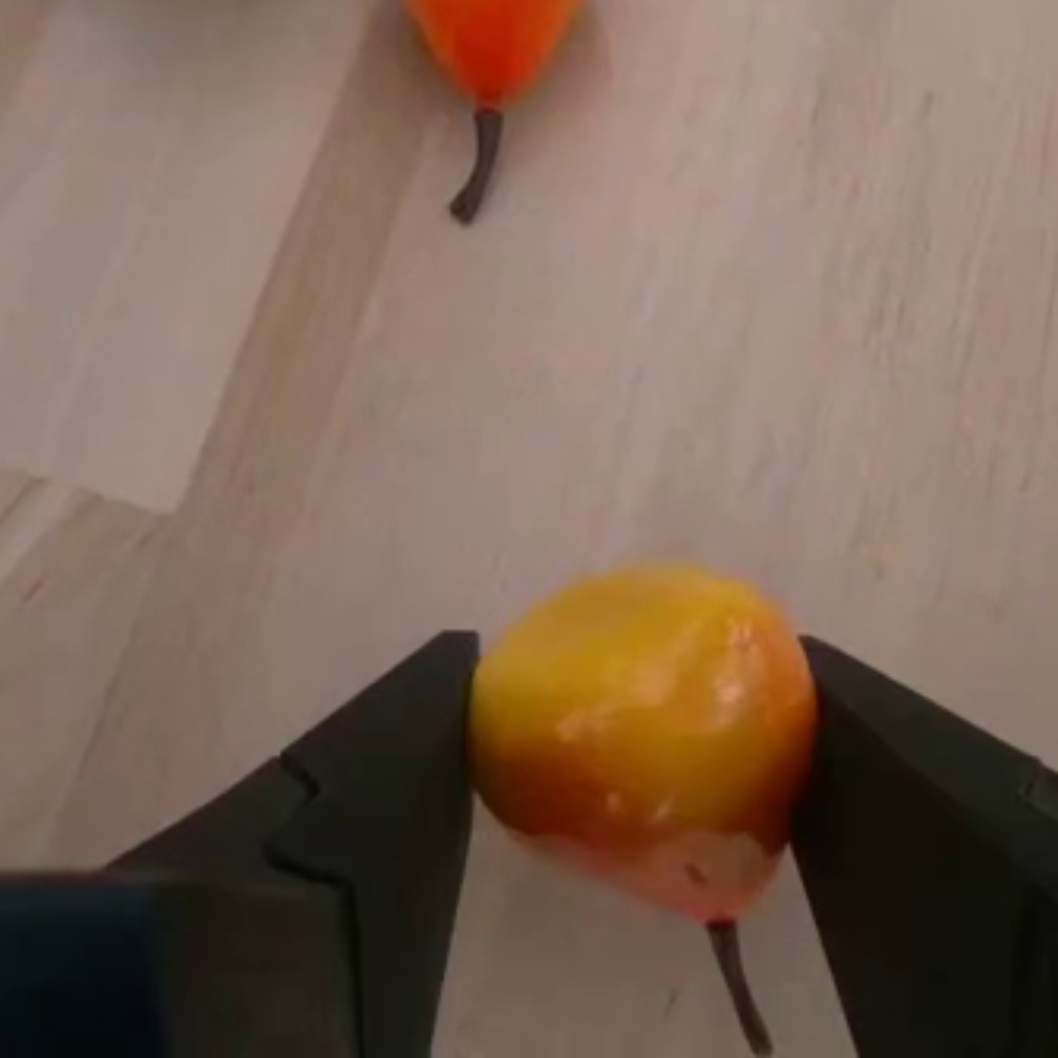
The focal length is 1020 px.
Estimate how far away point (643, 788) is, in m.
0.082
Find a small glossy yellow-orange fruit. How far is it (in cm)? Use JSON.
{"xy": [647, 732], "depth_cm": 8.2}
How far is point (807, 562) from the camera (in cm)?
12.7
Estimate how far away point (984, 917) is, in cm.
7.0
